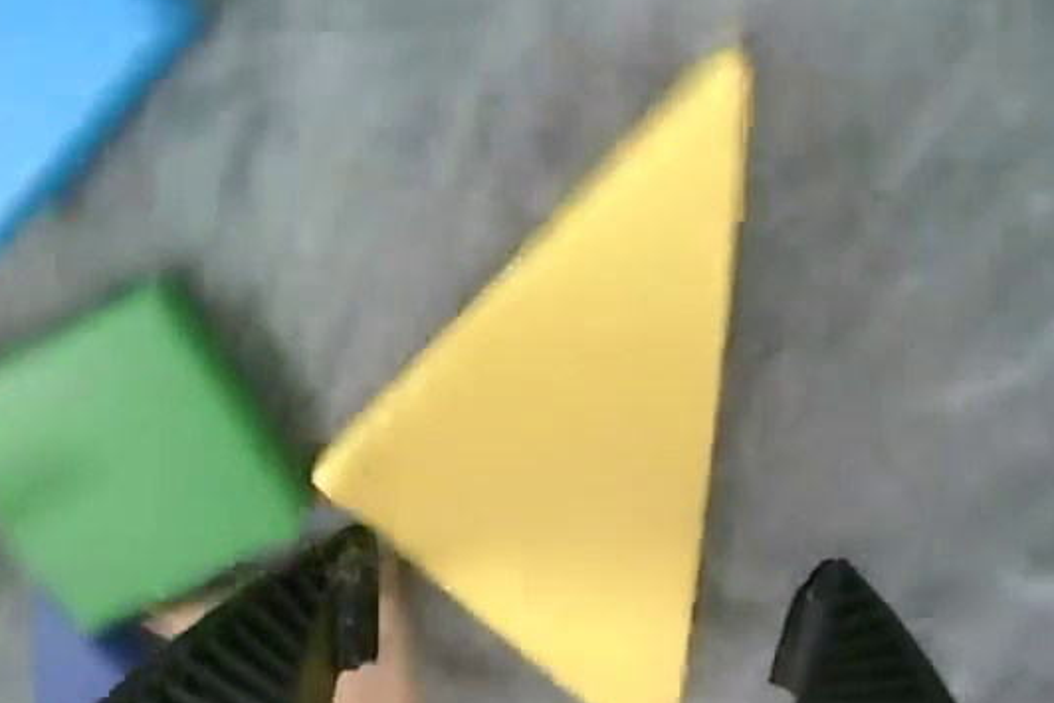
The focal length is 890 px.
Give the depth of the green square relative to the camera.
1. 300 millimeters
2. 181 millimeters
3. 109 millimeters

3

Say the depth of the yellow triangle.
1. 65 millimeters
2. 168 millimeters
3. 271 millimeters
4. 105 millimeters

4

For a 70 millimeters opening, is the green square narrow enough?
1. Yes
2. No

1

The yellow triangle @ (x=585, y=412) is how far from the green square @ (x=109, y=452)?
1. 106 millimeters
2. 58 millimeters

2

